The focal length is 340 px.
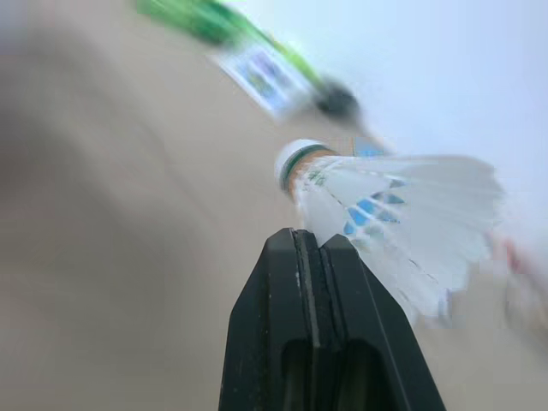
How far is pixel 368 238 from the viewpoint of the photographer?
0.13 meters

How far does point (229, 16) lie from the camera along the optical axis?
1.677ft

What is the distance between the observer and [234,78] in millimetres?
482

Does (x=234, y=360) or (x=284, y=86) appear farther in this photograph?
(x=284, y=86)

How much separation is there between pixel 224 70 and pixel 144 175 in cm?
27.5

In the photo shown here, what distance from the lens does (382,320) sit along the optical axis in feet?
0.20

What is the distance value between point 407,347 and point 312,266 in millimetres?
24

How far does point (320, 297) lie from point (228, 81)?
0.46 m

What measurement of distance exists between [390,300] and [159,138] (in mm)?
302

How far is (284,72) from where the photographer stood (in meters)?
0.50

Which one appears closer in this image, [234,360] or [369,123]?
[234,360]

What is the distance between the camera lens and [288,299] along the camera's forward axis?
0.06 meters

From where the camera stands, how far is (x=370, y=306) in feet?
0.21

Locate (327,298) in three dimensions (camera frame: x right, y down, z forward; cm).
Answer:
(1.0, 1.8, 6.6)

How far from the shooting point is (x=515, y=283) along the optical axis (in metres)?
0.41

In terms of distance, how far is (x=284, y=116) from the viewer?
0.47 m

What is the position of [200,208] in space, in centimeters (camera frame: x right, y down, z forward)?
(-6.2, 0.2, 28.0)

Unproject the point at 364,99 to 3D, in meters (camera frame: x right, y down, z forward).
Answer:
(0.147, -0.174, 0.544)

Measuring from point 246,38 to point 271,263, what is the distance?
21.10 inches

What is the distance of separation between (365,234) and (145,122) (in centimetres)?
27.8
